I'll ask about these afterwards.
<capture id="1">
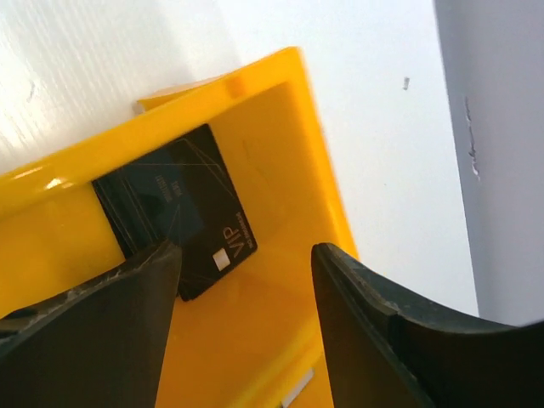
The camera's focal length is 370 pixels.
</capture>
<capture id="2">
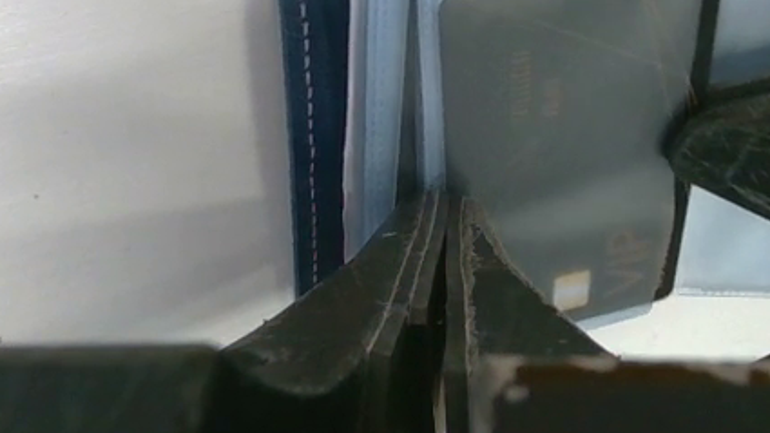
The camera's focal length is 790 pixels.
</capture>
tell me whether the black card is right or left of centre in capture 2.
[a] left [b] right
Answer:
b
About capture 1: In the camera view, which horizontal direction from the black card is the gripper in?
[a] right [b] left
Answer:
a
